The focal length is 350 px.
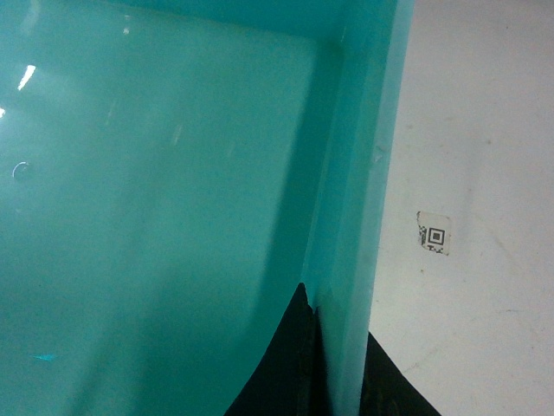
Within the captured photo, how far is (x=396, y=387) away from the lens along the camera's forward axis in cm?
6.3

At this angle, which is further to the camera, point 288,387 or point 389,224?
point 389,224

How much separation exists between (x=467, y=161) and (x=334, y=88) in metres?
0.082

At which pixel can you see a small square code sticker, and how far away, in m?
[434, 234], 0.173 m

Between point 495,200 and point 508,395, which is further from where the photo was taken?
point 495,200

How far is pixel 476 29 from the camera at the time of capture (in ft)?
0.701

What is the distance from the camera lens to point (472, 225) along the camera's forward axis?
0.176 m

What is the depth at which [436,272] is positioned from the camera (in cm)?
16.7

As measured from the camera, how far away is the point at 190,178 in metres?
0.174

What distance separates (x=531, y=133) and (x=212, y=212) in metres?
0.182

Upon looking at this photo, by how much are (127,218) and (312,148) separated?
0.098 metres

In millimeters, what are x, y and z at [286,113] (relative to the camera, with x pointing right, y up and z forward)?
(1, 53, 183)

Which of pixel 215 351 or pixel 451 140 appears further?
pixel 451 140

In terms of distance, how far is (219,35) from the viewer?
0.193 meters

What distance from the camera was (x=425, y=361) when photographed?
15.5 cm

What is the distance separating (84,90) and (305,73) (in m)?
0.120

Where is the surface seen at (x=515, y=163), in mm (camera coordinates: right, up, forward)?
(126, 28, 188)

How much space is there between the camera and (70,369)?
0.503ft
